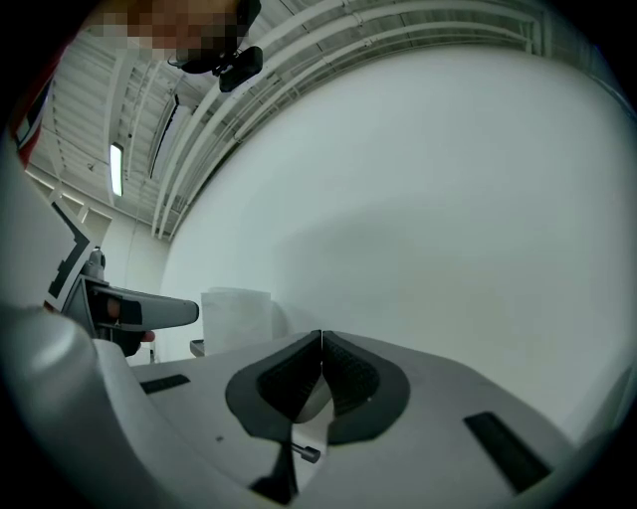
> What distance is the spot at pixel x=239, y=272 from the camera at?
36.5 centimetres.
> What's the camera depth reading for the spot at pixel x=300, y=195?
32.9 centimetres.
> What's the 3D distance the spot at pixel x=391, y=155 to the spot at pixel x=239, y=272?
43.4 centimetres.
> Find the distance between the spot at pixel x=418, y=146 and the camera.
20.6 centimetres.
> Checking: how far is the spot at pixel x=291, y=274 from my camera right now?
26.2 centimetres.
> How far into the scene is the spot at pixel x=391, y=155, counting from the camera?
23.1 centimetres.
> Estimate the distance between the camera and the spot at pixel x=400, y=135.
23.4 centimetres.
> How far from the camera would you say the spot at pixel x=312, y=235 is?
26.7 centimetres.
